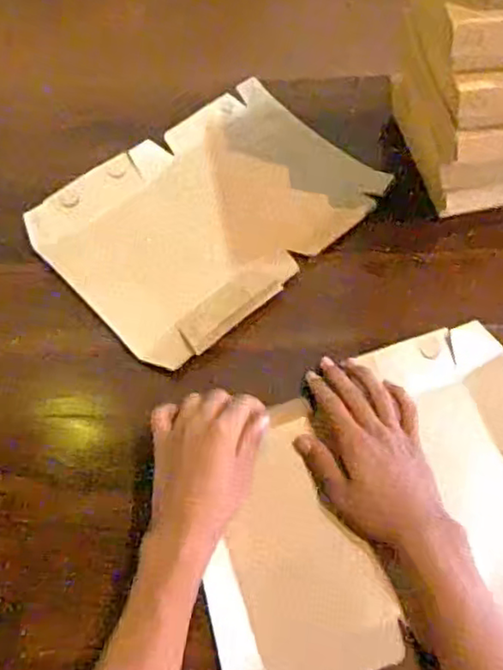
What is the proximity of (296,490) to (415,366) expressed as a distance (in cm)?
16.3

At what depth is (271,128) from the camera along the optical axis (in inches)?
29.66

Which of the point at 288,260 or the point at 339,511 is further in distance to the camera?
the point at 288,260

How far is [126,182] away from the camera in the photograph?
28.45 inches

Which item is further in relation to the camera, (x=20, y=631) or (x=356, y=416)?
(x=356, y=416)

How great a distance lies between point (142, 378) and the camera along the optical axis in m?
0.61

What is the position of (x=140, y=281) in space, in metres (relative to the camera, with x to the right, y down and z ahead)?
(-0.110, -0.053, 0.661)

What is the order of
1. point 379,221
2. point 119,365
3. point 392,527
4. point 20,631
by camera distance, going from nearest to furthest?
point 20,631
point 392,527
point 119,365
point 379,221

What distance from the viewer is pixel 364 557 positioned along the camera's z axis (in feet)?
1.74

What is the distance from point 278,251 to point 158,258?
0.402 feet

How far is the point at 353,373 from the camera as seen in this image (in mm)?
593

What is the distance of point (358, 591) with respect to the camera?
51.9 cm

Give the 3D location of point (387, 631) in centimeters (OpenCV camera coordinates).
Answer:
(10.5, 22.9, 49.7)

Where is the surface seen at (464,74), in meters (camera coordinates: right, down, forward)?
(0.162, -0.198, 0.498)

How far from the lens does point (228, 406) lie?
533mm

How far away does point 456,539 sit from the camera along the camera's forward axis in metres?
0.50

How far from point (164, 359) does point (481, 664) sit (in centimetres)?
36.3

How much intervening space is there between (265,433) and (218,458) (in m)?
0.09

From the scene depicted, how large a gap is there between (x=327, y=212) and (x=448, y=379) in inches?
8.53

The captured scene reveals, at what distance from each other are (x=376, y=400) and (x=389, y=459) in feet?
0.19

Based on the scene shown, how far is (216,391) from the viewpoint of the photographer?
0.55 metres

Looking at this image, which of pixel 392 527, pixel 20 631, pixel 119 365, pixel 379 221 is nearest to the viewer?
pixel 20 631
